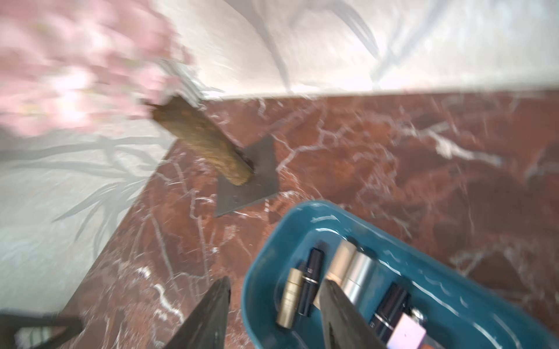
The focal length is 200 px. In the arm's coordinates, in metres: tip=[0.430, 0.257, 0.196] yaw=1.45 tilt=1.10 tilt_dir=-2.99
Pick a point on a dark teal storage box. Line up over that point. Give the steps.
Dark teal storage box: pixel (470, 319)
Where the gripper would land: (347, 302)
Offset right in the image ≈ 0.111 m
Offset up in the image ≈ -0.013 m
Image right, in the arm's axes = (cos(yaw), sin(yaw)) = (cos(1.45), sin(1.45)) = (0.121, 0.993)
Image up, in the arm's axes = (-sin(yaw), cos(yaw)) = (-0.993, 0.121)
Move = offset right · image right + offset up · image up = 0.111 · (0.121, 0.993) + (-0.013) · (-0.993, 0.121) = (0.026, 0.109) m
Goal = tip + move = (0.430, 0.257) + (0.026, 0.109) = (0.456, 0.366) m
Distance to move = √(0.026² + 0.109²) = 0.112 m
Lined up before the move (within 0.02 m)? 0.112 ≥ 0.02, so no
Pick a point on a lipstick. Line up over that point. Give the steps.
Lipstick: pixel (311, 275)
Where the gripper would land: (347, 302)
Offset right in the image ≈ -0.036 m
Offset up in the image ≈ 0.027 m
Image right, in the arm's axes = (cos(yaw), sin(yaw)) = (cos(1.45), sin(1.45)) = (0.121, 0.993)
Image up, in the arm's axes = (-sin(yaw), cos(yaw)) = (-0.993, 0.121)
Move = offset right · image right + offset up · image up = -0.036 · (0.121, 0.993) + 0.027 · (-0.993, 0.121) = (-0.031, -0.032) m
Goal = tip + move = (0.430, 0.257) + (-0.031, -0.032) = (0.399, 0.225) m
Distance to move = √((-0.031)² + (-0.032)²) = 0.045 m
Lined up before the move (within 0.02 m)? 0.045 ≥ 0.02, so no
